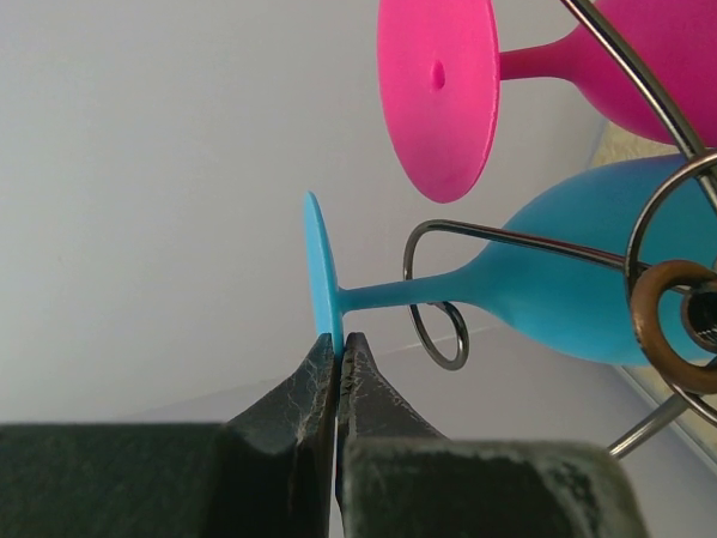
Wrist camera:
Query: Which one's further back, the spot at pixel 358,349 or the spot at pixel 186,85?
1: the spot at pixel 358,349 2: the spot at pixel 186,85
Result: 2
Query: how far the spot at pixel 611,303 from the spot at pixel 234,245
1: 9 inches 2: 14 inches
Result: 2
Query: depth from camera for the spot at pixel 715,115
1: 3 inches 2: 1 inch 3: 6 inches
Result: 3
